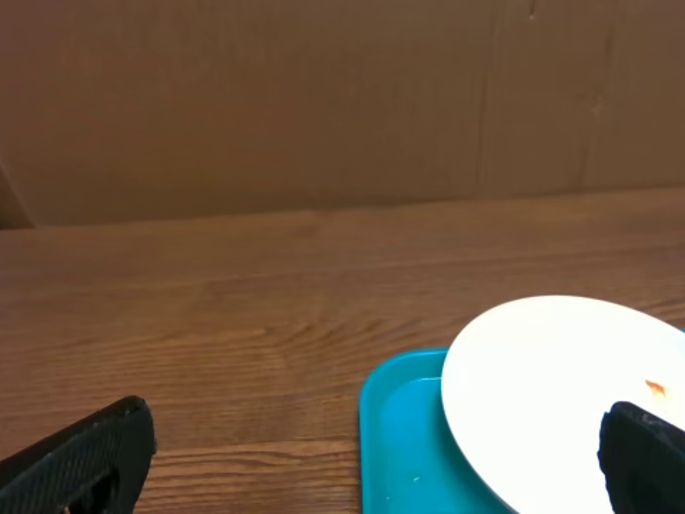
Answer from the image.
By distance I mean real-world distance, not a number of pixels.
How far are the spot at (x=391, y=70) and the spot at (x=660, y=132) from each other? Approx. 35.9 cm
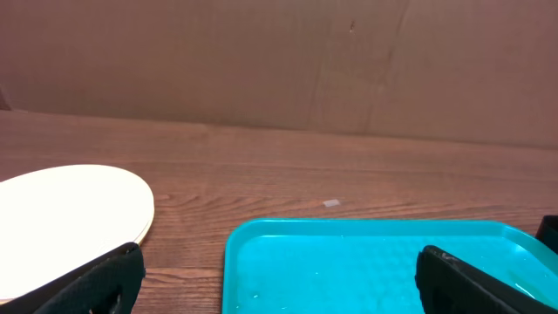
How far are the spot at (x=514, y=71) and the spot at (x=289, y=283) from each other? Approx. 70.3 cm
